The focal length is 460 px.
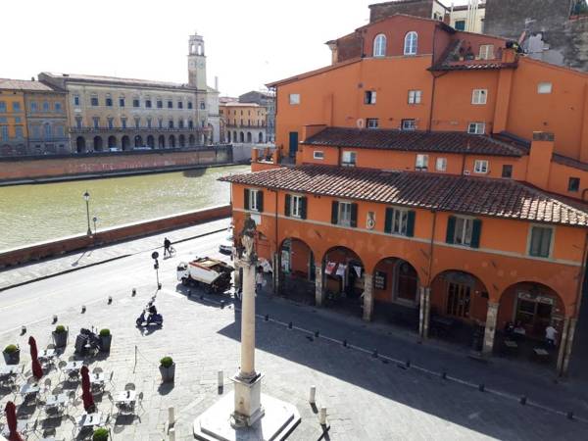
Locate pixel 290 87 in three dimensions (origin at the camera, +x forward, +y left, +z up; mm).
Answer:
(32281, 240, 9308)

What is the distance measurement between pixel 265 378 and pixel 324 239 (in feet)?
27.0

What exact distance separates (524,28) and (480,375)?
24794 millimetres

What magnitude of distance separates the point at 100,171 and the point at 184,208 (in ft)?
92.4

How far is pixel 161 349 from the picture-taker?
1958 cm

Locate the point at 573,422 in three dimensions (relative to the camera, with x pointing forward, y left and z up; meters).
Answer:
(15.69, -9.53, -6.89)

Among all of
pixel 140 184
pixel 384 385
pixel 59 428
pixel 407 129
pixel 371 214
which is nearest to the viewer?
pixel 59 428

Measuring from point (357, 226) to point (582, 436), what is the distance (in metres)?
11.8

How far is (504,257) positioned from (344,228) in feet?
24.1

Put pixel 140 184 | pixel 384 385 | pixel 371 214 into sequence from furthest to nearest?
pixel 140 184, pixel 371 214, pixel 384 385

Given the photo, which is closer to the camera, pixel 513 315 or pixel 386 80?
pixel 513 315

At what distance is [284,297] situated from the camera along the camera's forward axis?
25578mm

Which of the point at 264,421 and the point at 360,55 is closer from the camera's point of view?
the point at 264,421

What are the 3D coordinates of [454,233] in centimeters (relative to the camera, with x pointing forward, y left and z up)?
(1997, -695, -57)

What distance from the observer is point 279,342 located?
67.3 feet

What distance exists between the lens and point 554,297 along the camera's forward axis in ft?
69.1

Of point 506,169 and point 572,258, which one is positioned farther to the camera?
point 506,169

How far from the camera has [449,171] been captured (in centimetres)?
2419

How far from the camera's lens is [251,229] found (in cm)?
1300

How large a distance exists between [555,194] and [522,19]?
16.9 m

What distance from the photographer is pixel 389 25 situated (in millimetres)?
27953

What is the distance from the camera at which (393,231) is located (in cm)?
2148

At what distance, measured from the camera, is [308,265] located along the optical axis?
28.1 meters
